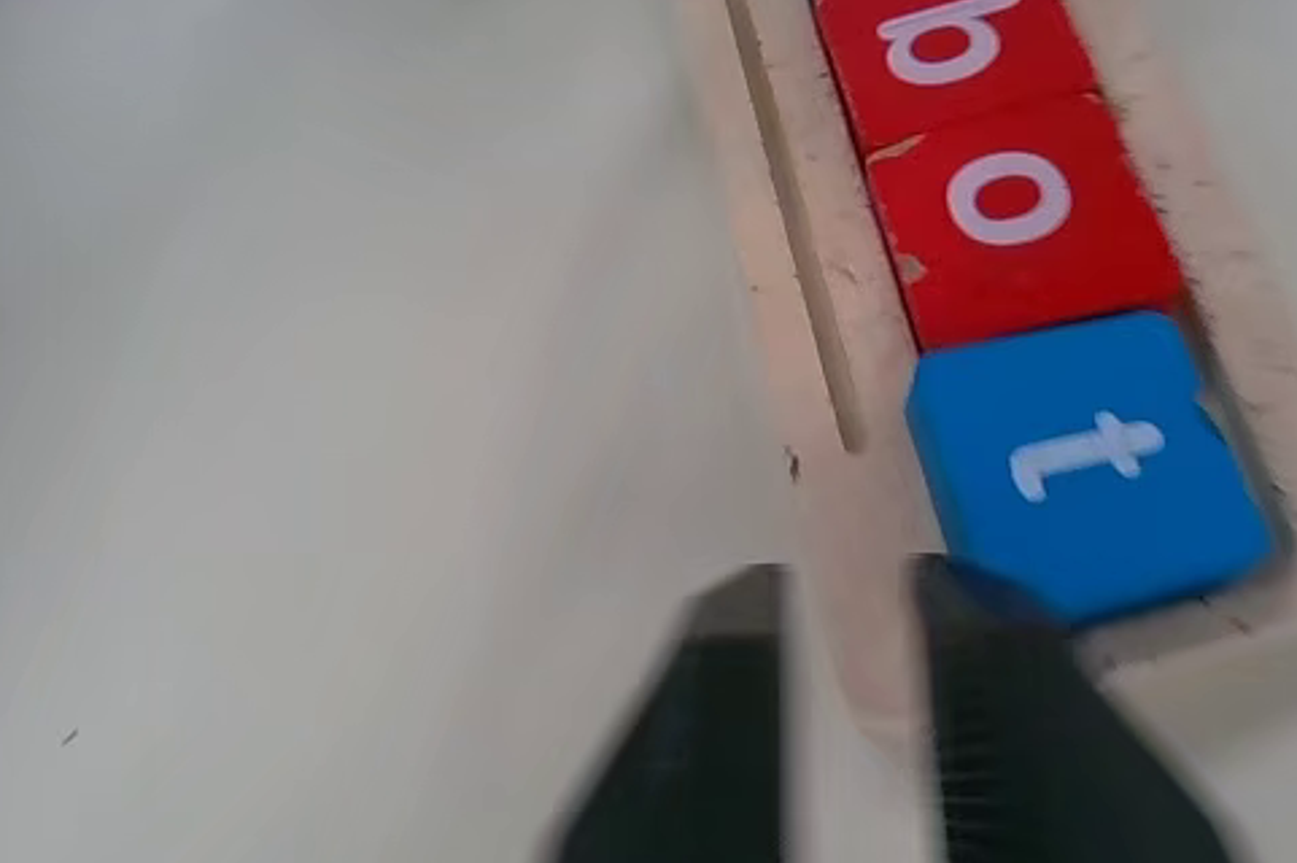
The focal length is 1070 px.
[request] How broad is the blue block seen at (1085, 481)?
[reply] Something like 31mm.
[request] From where the camera stands, is the red block seen at (953, 31) or the blue block seen at (1085, 481) closer?
[reply] The blue block is closer.
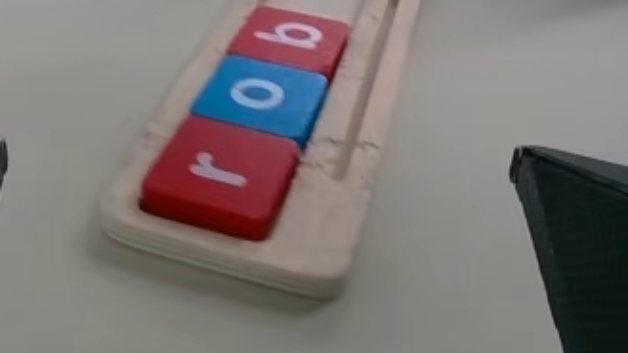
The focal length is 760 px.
[request] How broad is the red block seen at (222, 176)?
[reply] Something like 35mm.
[request] From where the camera stands, is the red block seen at (222, 176) or the blue block seen at (252, 94) closer?
[reply] The red block is closer.
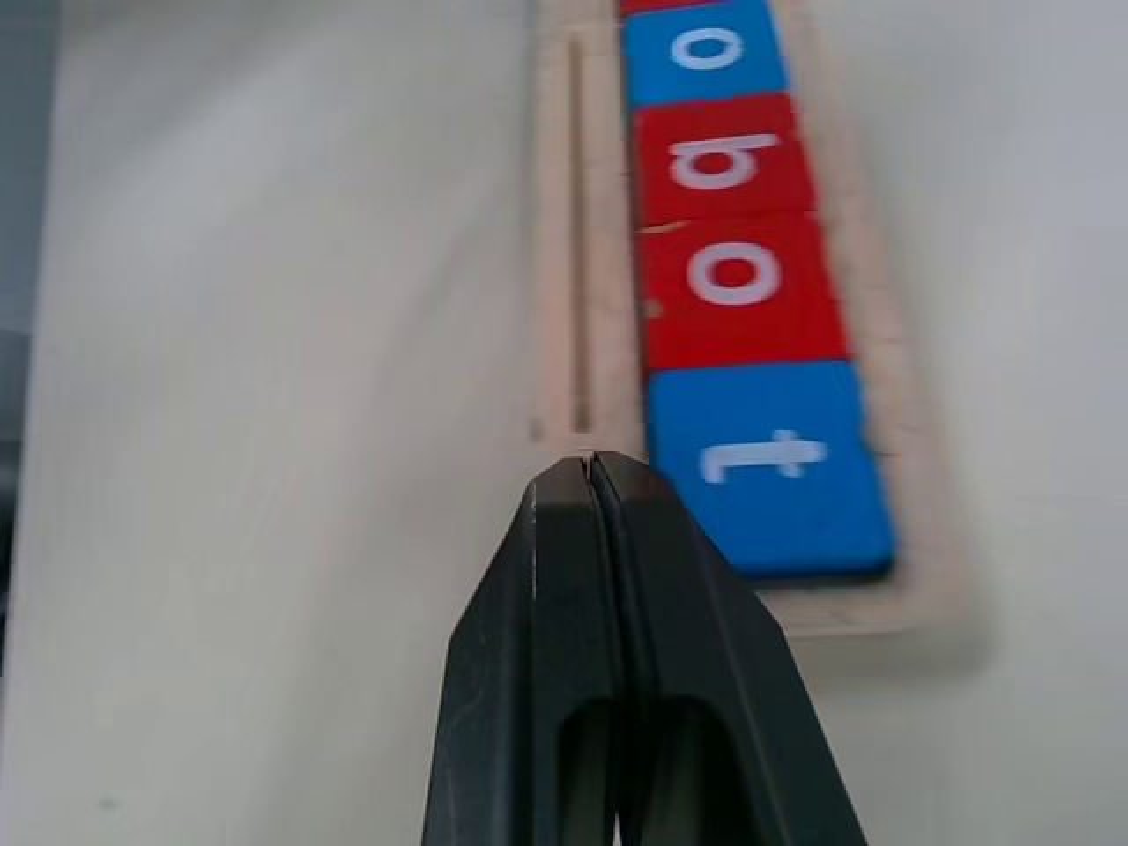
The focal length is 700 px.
[request] From where the camera stands, is the blue block seen at (758, 445) or the red block seen at (711, 159) closer?
[reply] The blue block is closer.
